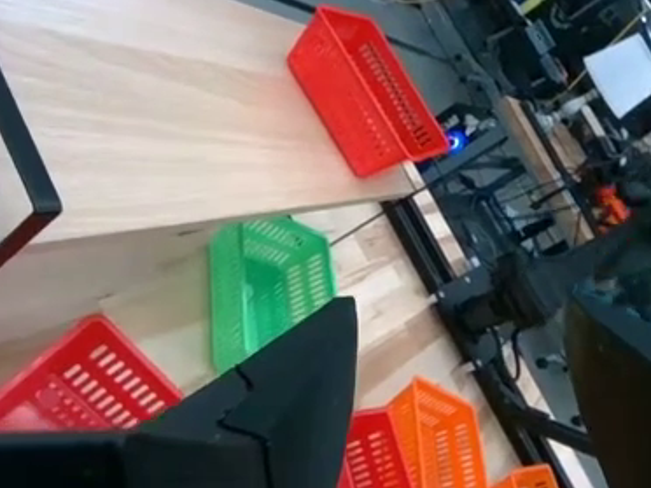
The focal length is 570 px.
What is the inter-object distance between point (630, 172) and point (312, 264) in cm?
175.6

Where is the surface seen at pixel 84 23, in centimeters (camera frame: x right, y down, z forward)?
(-13.2, -12.3, 33.2)

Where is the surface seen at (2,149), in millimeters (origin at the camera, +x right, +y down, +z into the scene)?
(-131, -39, 251)

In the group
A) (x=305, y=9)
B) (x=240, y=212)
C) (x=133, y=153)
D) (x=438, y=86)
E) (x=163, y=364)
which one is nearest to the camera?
(x=133, y=153)

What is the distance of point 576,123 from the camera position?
7.677 feet

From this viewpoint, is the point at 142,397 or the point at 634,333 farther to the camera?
the point at 142,397

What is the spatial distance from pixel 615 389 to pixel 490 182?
2918mm

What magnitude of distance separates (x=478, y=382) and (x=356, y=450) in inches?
12.87

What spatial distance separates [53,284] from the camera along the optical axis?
416 mm

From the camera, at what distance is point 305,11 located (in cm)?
310.7

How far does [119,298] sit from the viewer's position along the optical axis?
1.468 ft

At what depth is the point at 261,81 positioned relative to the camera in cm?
45.0

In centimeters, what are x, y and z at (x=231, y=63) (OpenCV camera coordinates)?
(-6.8, -13.4, 42.9)

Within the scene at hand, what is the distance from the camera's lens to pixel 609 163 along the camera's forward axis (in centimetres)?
194.6

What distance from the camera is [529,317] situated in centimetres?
72.1

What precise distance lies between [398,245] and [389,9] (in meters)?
3.497

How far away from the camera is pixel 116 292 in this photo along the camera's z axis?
1.472ft

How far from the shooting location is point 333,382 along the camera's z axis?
8.5cm

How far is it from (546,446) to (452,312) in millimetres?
245

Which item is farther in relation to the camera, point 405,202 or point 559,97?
point 559,97

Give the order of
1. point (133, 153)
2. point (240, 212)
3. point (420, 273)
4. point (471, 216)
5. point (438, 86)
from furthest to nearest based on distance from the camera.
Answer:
1. point (438, 86)
2. point (471, 216)
3. point (420, 273)
4. point (240, 212)
5. point (133, 153)

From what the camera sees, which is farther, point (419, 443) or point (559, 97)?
point (559, 97)

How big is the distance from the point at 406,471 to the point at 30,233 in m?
0.374
